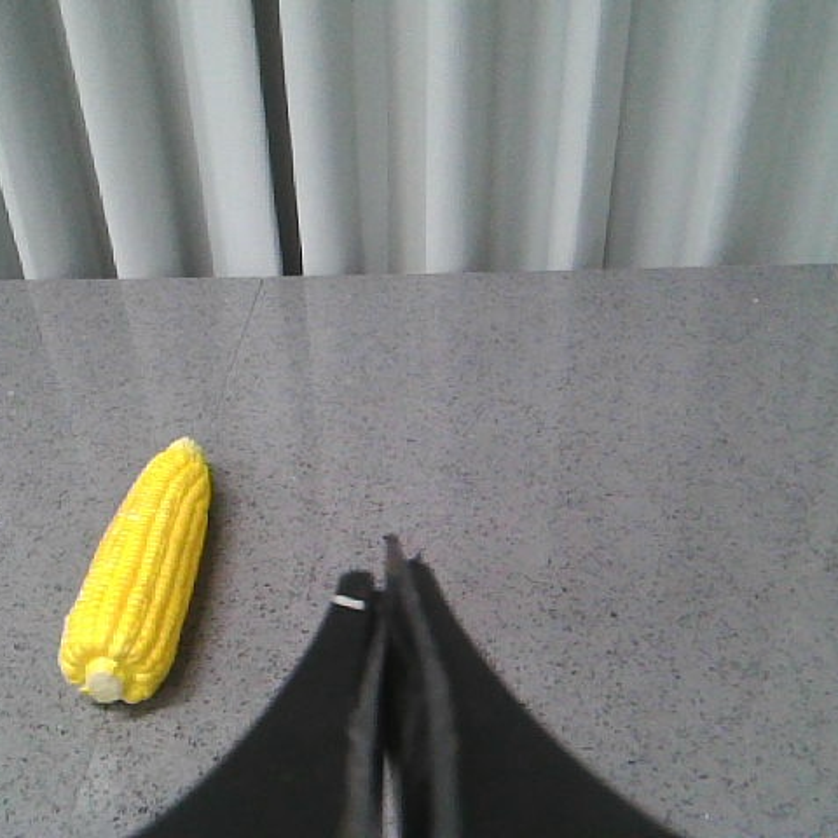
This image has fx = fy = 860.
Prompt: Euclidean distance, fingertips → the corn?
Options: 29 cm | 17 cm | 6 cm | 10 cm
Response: 29 cm

